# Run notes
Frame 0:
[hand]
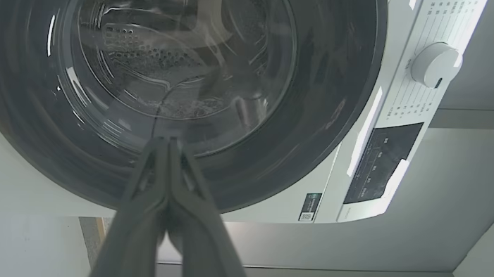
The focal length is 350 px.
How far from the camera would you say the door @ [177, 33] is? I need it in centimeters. 44.5 centimetres.
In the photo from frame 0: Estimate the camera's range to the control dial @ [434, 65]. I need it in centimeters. 46.3 centimetres.
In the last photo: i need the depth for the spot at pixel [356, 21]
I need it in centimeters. 41.0 centimetres.
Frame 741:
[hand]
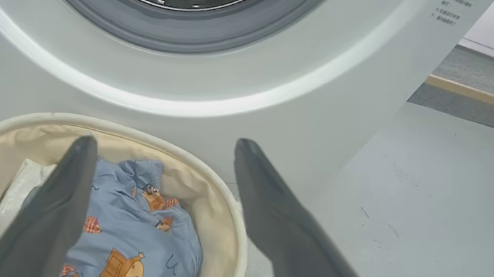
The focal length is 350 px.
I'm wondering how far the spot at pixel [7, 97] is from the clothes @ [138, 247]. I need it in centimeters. 24.7 centimetres.
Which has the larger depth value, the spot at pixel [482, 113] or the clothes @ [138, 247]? The spot at pixel [482, 113].
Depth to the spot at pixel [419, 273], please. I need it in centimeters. 76.0 centimetres.
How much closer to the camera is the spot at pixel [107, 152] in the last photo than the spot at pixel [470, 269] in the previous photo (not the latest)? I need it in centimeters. 188.6 centimetres.
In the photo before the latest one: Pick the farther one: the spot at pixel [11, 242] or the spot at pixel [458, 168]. The spot at pixel [458, 168].
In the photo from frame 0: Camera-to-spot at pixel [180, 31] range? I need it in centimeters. 44.4 centimetres.
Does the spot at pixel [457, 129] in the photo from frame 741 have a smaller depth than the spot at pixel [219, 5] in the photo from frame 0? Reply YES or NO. NO.
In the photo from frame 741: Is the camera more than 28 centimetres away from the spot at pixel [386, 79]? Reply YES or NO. YES.
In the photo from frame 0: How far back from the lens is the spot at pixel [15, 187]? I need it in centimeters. 52.0 centimetres.
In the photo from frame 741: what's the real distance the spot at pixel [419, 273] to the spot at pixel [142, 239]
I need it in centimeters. 61.3 centimetres.
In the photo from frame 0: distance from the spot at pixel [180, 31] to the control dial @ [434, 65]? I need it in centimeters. 31.4 centimetres.
